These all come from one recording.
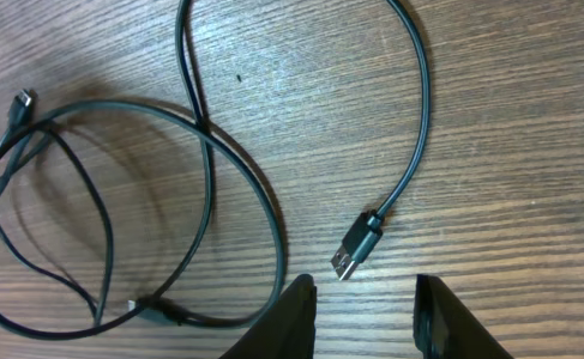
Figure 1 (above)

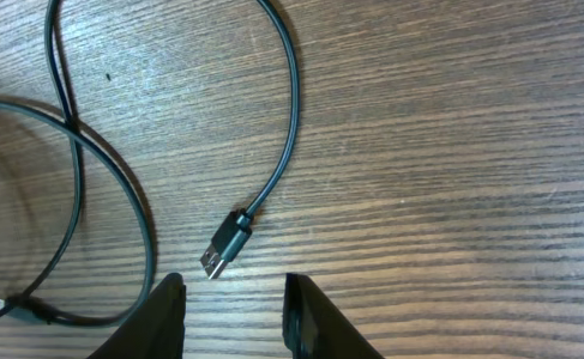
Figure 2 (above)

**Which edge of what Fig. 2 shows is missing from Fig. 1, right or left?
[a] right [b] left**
[a]

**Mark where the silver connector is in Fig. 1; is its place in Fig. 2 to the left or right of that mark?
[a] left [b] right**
[a]

